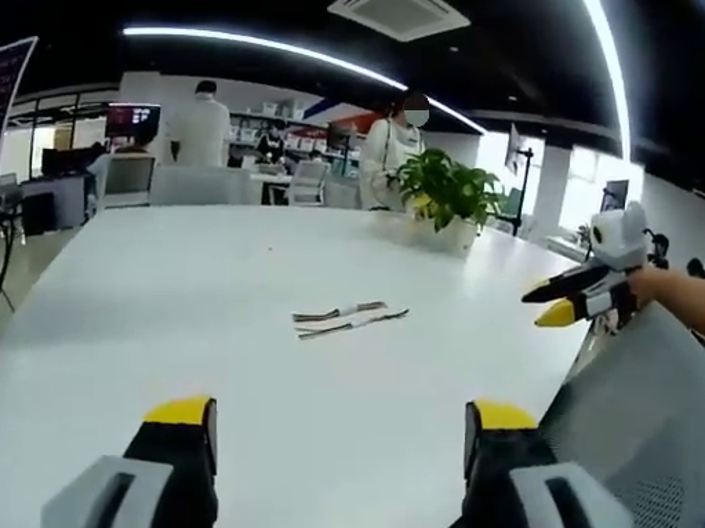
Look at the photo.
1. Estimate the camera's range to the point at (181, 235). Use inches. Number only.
25.2
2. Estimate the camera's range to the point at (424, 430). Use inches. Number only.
8.9
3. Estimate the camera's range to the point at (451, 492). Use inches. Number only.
6.3
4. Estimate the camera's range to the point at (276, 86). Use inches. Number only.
202.6
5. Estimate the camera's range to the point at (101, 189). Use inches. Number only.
54.9
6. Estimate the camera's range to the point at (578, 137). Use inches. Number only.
154.6
